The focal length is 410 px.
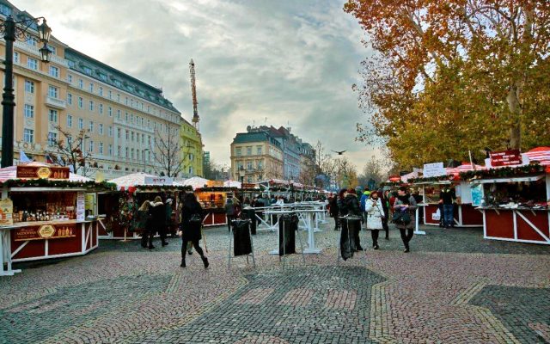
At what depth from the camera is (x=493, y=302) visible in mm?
6117

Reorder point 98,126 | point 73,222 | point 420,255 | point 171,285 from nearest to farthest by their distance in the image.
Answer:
point 171,285, point 420,255, point 73,222, point 98,126

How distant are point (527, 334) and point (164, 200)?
14391 millimetres

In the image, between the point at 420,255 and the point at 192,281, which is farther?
the point at 420,255

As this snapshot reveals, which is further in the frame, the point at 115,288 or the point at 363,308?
the point at 115,288

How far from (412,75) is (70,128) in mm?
46558

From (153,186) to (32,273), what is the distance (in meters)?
9.01

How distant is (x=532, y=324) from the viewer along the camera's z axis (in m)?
5.08

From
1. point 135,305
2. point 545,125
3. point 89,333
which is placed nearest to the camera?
point 89,333

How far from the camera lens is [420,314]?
557 centimetres

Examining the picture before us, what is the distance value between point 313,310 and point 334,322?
603mm

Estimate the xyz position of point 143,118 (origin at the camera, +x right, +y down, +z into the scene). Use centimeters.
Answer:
(-2340, -953, 7238)

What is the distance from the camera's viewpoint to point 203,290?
24.1ft

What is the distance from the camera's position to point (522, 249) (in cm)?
1143

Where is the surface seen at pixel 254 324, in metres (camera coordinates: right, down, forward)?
(-0.26, 1.97, 5.27)

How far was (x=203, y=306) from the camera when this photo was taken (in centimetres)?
624

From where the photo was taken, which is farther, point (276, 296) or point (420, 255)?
point (420, 255)

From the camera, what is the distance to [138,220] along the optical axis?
15.8m

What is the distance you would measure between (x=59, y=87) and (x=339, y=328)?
56109 mm

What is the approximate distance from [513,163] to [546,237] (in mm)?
2571

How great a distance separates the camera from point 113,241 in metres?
17.6

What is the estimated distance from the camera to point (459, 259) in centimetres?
995

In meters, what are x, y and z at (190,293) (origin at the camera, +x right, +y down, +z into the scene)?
(-1.48, 2.13, 7.13)
